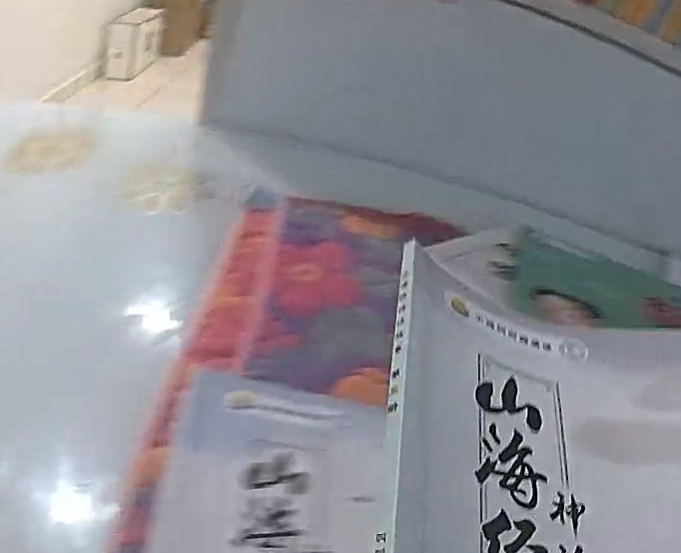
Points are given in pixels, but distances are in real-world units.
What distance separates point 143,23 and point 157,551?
9.020 ft

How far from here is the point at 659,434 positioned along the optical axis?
0.15m

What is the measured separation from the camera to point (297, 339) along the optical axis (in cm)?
31.1

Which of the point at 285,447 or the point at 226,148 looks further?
the point at 226,148

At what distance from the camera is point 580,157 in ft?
1.65

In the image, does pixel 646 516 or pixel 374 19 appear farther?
pixel 374 19

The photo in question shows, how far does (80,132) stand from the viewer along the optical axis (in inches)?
19.26

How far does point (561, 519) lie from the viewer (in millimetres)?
135

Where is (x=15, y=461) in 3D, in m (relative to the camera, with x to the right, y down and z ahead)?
(-0.141, 0.068, 0.229)

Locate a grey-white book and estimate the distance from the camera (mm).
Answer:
[659, 493], 141 mm

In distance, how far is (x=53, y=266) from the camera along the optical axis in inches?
13.43

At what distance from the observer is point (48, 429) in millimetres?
246

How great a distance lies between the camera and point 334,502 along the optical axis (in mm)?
228

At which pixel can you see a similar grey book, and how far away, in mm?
(260, 533), 212 mm

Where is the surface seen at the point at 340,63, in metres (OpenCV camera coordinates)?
(-0.006, -0.176, 0.486)

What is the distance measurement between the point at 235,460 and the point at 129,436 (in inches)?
2.03

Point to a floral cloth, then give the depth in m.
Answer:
(330, 303), 0.338 m

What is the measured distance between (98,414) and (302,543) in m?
0.11

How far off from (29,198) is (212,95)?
184 mm

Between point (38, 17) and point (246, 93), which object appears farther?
point (38, 17)
